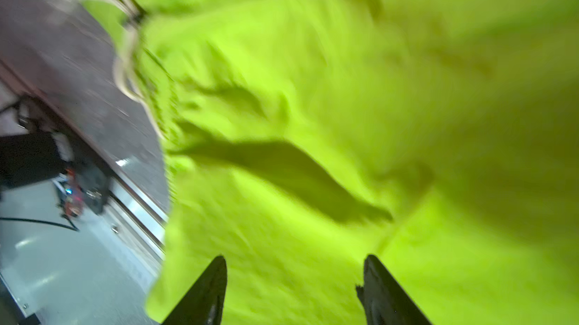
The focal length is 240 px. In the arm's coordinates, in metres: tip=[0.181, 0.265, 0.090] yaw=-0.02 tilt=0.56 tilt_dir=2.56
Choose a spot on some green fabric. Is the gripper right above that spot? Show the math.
Green fabric: at (387, 86)
Going straight down, the gripper lands at: (334, 207)
Gap right in the picture ≈ 0.026 m
Gap up in the picture ≈ 0.069 m
Picture right, in the arm's axes = (cos(yaw), sin(yaw)) = (cos(-0.02), sin(-0.02)) = (1.000, -0.020)
Picture up, in the arm's axes = (-sin(yaw), cos(yaw)) = (0.020, 1.000)
Move = gap right × picture right + gap up × picture up = 0.026 × (1.000, -0.020) + 0.069 × (0.020, 1.000) = (0.027, 0.068) m
New position = tip + move = (0.181, 0.265) + (0.027, 0.068) = (0.208, 0.333) m
Distance to move = √(0.027² + 0.068²) = 0.073 m
Lined up (within 0.02 m)? 0.073 ≥ 0.02, so no
